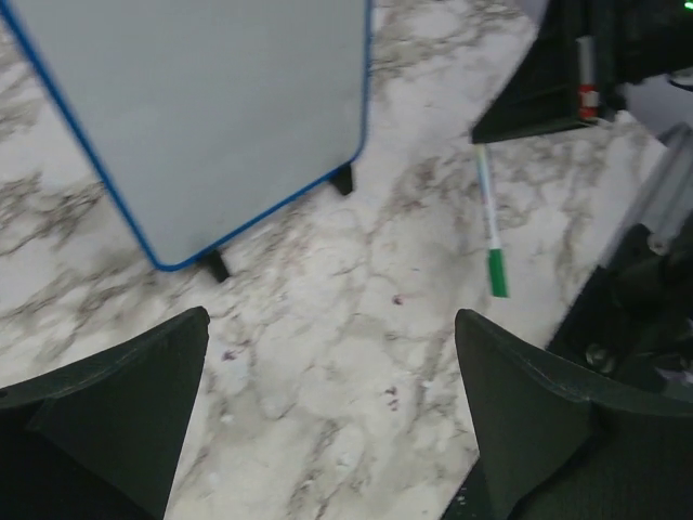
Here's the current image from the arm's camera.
<question>Does the gap between the lens and the surface at (334, 289) exceed 30cm? Write 1 for yes and 0 for no.</question>
<answer>1</answer>
<question>Not the pixel distance, the real one: how far is the surface at (334, 289) from the surface at (396, 205) in centimetres? Digits only.</question>
<answer>11.0</answer>
<question>which of the surface at (286, 163) and the surface at (415, 270) does the camera see from farther away</question>
<answer>surface at (415, 270)</answer>
<question>From where the camera stands, is the surface at (100, 69) or the surface at (416, 491) closer?</question>
<answer>surface at (100, 69)</answer>
<question>Report the depth difference of the surface at (396, 205) with respect to the surface at (361, 30). Measure in centimetres. Digits only.</question>
<answer>11.4</answer>
